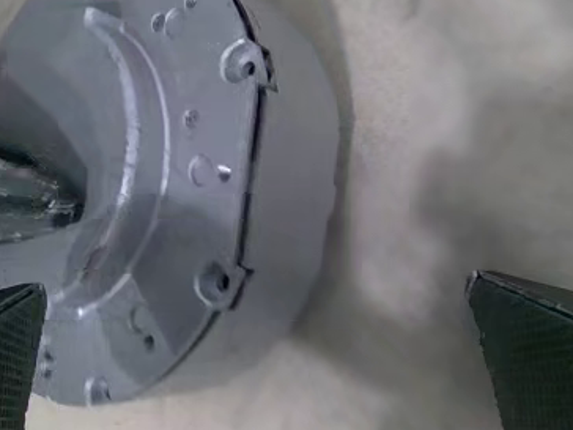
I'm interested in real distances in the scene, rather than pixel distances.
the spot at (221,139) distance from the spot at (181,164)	0.9 cm
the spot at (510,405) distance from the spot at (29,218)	8.7 cm
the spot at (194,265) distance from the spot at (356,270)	3.3 cm
